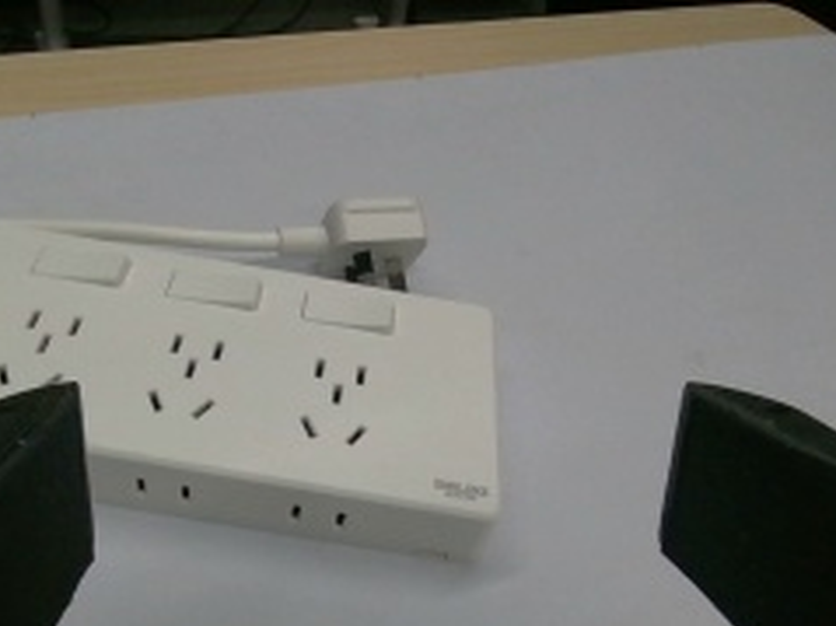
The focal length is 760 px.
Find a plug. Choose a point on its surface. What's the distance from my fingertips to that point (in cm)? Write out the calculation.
Where the fingertips would meet: at (396, 433), depth ≈ 11.2 cm
Plug: at (372, 225), depth ≈ 26.7 cm
Ahead = object depth − fingertip depth = 26.7 − 11.2 = 15.5 cm
Right of the fingertips ≈ 0.5 cm
Down from the fingertips ≈ -7.0 cm
Total distance = √(ahead² + right² + down²) = √(15.5² + 0.5² + (-7.0)²) = 17.0 cm
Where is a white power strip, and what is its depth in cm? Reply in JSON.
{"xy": [288, 389], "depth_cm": 22.5}
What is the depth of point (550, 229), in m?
0.331
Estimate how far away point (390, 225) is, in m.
0.268
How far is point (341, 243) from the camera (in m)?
0.266
